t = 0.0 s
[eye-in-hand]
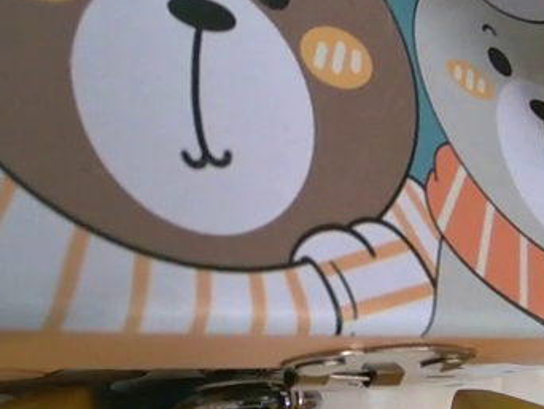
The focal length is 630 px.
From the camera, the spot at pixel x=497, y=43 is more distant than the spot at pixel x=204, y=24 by 0.9 inches.
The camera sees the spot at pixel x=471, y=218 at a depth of 2.6 inches.
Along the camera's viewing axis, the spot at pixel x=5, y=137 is 1.8 inches out.
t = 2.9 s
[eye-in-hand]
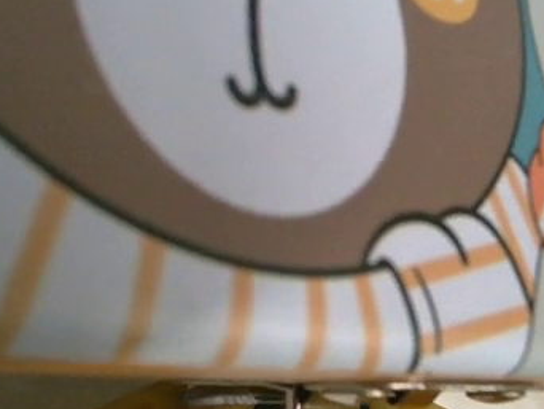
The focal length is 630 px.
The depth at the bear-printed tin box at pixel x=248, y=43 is 1.5 inches.
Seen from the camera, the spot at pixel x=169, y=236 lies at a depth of 1.3 inches.
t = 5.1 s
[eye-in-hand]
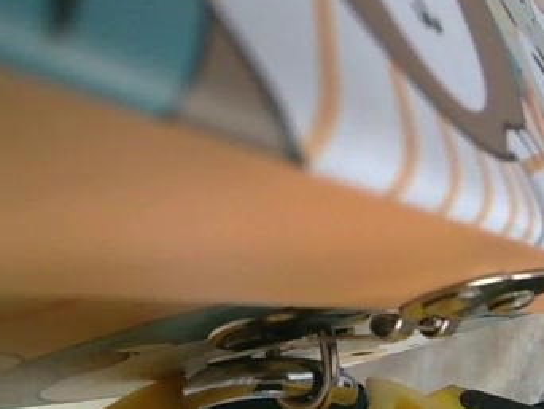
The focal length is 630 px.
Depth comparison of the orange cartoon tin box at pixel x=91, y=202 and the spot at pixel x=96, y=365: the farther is the spot at pixel x=96, y=365.
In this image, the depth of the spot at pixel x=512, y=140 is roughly 2.6 inches.
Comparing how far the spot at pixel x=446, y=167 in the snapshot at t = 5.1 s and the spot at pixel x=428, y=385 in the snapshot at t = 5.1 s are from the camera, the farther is the spot at pixel x=428, y=385 in the snapshot at t = 5.1 s.
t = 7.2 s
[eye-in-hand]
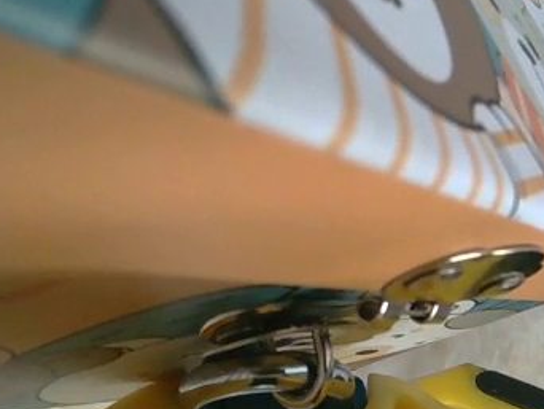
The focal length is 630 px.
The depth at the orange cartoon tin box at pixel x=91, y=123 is 1.2 inches.
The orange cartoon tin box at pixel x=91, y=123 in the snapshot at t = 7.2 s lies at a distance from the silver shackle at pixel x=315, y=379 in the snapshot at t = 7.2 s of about 2.0 inches.
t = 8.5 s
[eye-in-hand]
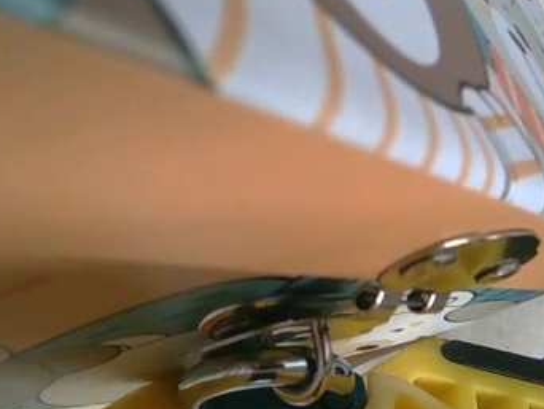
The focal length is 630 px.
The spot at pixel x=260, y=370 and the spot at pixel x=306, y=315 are 0.3 inches apart.
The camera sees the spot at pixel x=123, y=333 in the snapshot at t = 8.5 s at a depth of 2.6 inches.
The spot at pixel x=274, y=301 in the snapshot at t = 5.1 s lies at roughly 2.5 inches from the camera.
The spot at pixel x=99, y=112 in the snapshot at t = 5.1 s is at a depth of 1.2 inches.
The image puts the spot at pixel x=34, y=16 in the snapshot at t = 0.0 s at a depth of 1.9 inches.
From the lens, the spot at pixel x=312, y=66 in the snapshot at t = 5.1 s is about 1.5 inches away.
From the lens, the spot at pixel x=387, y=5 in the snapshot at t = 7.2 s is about 1.9 inches away.
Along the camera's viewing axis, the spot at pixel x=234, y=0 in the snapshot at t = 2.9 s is 1.5 inches out.
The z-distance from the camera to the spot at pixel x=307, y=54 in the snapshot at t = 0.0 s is 2.4 inches.
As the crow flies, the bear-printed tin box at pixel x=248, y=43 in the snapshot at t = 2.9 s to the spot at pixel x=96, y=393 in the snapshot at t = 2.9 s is 3.1 inches.
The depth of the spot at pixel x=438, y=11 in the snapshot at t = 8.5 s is 2.4 inches.
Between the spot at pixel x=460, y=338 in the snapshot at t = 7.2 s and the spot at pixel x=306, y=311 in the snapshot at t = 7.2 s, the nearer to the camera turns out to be the spot at pixel x=306, y=311 in the snapshot at t = 7.2 s.
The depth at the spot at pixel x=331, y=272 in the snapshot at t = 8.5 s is 2.4 inches.
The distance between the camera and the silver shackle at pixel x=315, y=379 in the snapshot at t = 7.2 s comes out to 2.9 inches.
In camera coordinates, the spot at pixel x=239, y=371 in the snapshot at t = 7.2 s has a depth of 2.8 inches.
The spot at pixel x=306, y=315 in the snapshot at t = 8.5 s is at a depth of 3.0 inches.
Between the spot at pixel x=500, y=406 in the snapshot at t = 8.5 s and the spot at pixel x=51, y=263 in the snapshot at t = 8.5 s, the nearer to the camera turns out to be the spot at pixel x=51, y=263 in the snapshot at t = 8.5 s.
